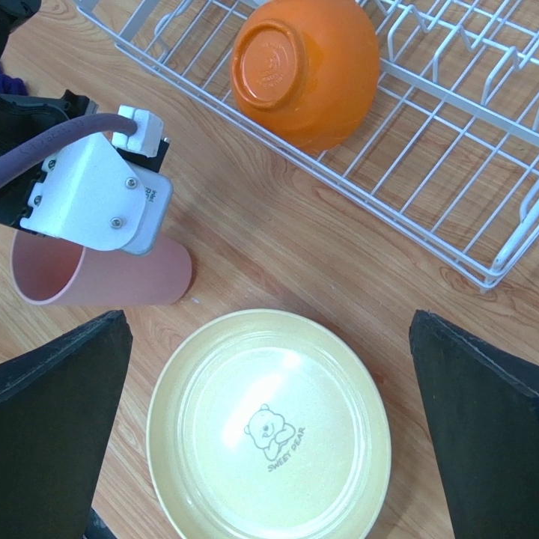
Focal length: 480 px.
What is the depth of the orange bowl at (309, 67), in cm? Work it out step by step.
Physical span ~ 10.2 cm
Opposite edges: (230, 78), (378, 78)
Span in the image = 378 - 230 = 148 px
Depth = focal length * physical span / span in the image = 480 * 10.2 / 148 = 33.1 cm
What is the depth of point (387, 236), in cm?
39.7
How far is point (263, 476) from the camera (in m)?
0.383
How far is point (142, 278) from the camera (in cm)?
37.8
